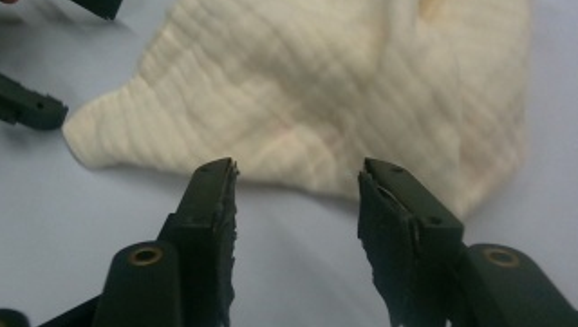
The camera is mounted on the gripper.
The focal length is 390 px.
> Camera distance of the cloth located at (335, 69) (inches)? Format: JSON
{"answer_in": 5.2}
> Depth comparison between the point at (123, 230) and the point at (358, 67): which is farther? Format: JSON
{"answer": "point at (123, 230)"}
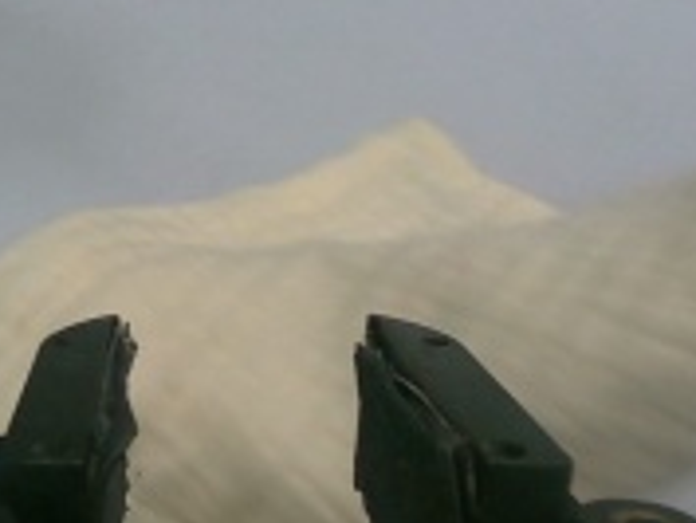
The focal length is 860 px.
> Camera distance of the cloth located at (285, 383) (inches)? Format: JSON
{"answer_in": 7.5}
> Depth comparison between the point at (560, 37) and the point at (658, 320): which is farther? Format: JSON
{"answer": "point at (560, 37)"}
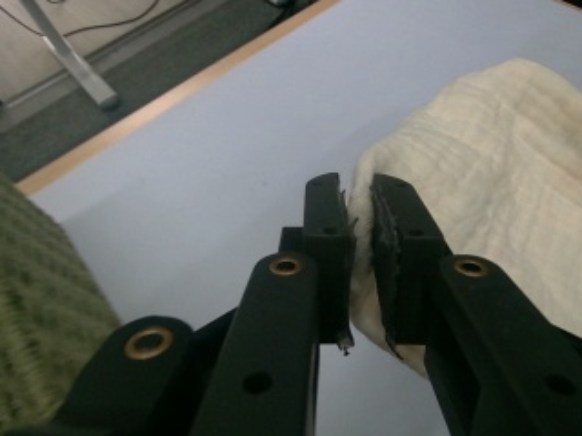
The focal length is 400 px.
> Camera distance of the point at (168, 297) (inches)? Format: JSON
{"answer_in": 10.7}
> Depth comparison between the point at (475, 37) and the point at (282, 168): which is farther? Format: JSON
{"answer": "point at (475, 37)"}
